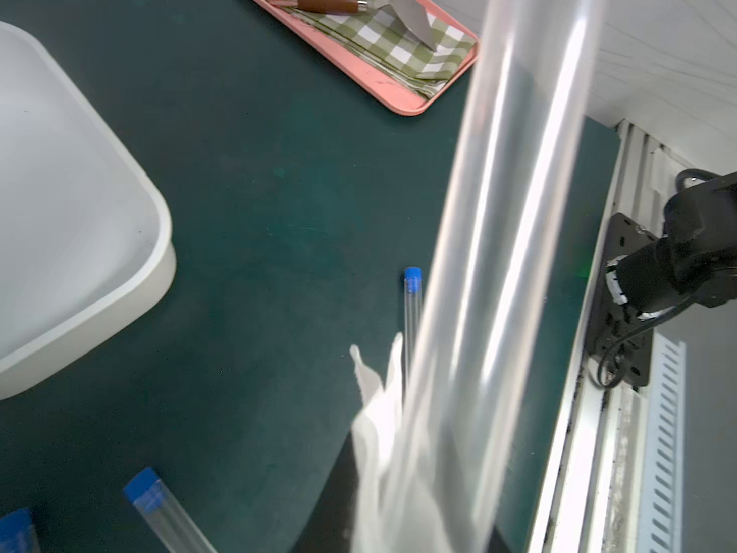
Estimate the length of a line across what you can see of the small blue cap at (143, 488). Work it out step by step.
Real span ≈ 2.2 cm
Edge pixels: (134, 476), (157, 506)
Span in the image = sqrt((157 - 134)^2 + (506 - 476)^2) = 38 px
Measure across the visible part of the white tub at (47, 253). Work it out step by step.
Real span ≈ 21.1 cm
Edge pixels: (46, 52), (46, 377)
Span in the image = 377 - 52 = 325 px
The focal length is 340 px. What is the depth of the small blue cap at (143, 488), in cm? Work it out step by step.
Depth = focal length * real span / span in the image = 340 * 2.2 / 38 = 19.7 cm
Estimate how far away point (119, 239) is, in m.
0.267
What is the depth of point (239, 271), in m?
0.284
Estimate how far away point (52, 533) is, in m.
0.193
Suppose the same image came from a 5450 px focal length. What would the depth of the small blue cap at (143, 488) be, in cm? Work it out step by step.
Depth = focal length * real span / span in the image = 5450 * 2.2 / 38 = 315.5 cm
